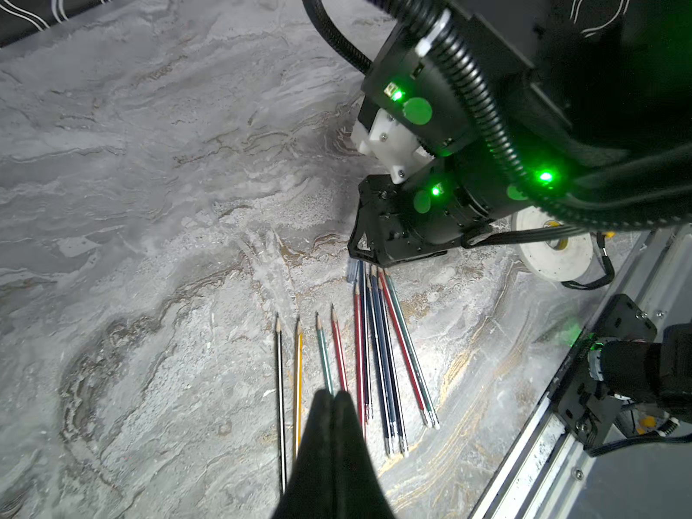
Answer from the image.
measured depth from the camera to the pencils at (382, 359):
338 mm
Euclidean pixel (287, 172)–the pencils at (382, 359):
240 mm
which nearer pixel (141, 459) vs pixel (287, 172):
Pixel (141, 459)
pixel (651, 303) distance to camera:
444 mm
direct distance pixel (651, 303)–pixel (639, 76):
483 mm
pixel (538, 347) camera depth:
391 mm
